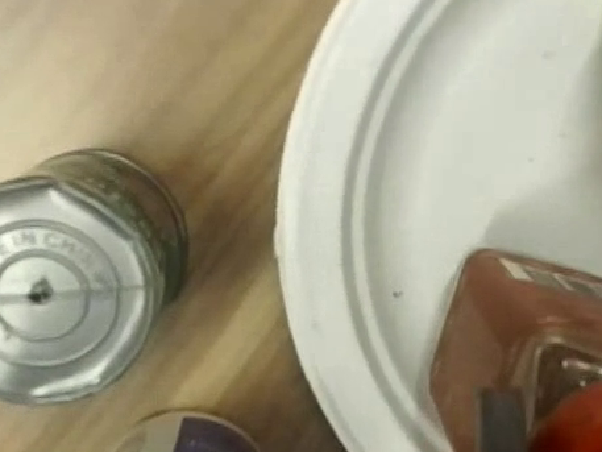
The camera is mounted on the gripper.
How big is the depth gap between the point at (411, 38) and the point at (46, 203)? Round it. Answer in a sentence.
Behind the point at (46, 203), at a greater camera distance, sits the point at (411, 38), by 0.04 m.

How far away from the viewer does the point at (204, 160) sit? Round it. Answer in a sentence.
The point at (204, 160) lies at roughly 0.26 m from the camera.

Estimate the distance from the camera to the point at (441, 389). Round it. Answer in a sentence.
Measured from the camera, the point at (441, 389) is 0.23 m away.

Could you check which is nearer to the camera, the point at (54, 191) or the point at (481, 212)? Answer in a sentence.
Between the point at (54, 191) and the point at (481, 212), the one closer to the camera is the point at (54, 191).

Find the distance between the point at (352, 17) and the camera. Round it. Answer in a sentence.
The distance between the lens and the point at (352, 17) is 0.23 m.

How much is the distance from the point at (54, 191) to the point at (441, 389)? Round it. Answer in a sentence.
The straight-line distance between the point at (54, 191) and the point at (441, 389) is 0.10 m.

